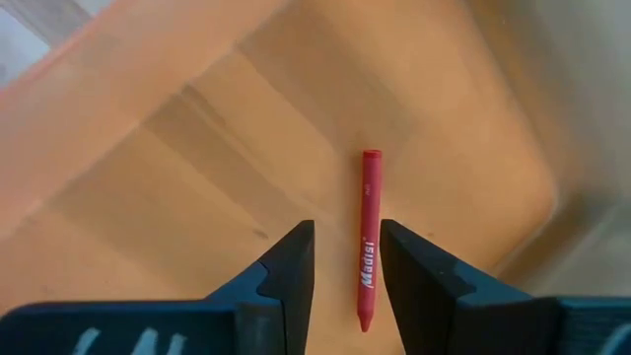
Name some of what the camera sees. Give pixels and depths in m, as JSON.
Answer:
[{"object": "red crayon", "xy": [367, 237], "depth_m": 0.144}]

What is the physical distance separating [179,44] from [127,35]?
0.02m

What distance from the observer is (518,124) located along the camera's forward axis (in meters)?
0.16

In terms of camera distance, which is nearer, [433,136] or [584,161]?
[433,136]

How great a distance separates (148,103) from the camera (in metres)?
0.12

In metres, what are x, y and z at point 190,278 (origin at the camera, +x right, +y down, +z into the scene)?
(-0.053, 0.041, 0.131)

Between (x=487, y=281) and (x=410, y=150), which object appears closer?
(x=487, y=281)

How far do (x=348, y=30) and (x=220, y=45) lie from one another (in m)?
0.05

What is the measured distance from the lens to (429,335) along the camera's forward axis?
0.07 metres

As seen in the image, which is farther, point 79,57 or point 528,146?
point 528,146

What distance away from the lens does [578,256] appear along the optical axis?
0.523 ft

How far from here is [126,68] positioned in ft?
0.36

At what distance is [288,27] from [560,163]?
154 millimetres

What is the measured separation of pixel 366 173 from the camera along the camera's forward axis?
5.48 inches

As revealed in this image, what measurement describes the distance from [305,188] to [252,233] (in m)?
0.03

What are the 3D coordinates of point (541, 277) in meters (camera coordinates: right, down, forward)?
(0.115, 0.051, 0.166)

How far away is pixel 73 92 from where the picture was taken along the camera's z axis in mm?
108

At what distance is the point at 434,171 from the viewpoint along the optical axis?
15.1 centimetres
